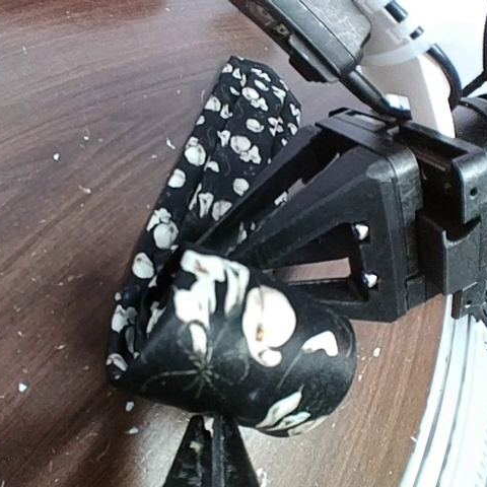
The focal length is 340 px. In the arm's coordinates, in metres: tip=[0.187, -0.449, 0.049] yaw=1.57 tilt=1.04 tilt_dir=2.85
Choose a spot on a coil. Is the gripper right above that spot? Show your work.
Coil: pixel (239, 350)
Going straight down, the gripper lands at: (211, 427)
Gap right in the picture ≈ -0.006 m (measured in the arm's xy plane; from this camera angle, the point appears right of the landing spot)
Gap up in the picture ≈ 0.017 m
Picture right, in the arm's axes = (cos(yaw), sin(yaw)) = (cos(1.57), sin(1.57)) = (0.001, 1.000)
Picture up, in the arm's axes = (-sin(yaw), cos(yaw)) = (-1.000, 0.001)
Move = gap right · picture right + gap up · picture up = -0.006 · (0.001, 1.000) + 0.017 · (-1.000, 0.001) = (-0.017, -0.006) m
New position = tip + move = (0.187, -0.449) + (-0.017, -0.006) = (0.170, -0.455) m
Distance to move = √((-0.017)² + (-0.006)²) = 0.018 m
Lined up (within 0.02 m)? 0.018 < 0.02, so yes
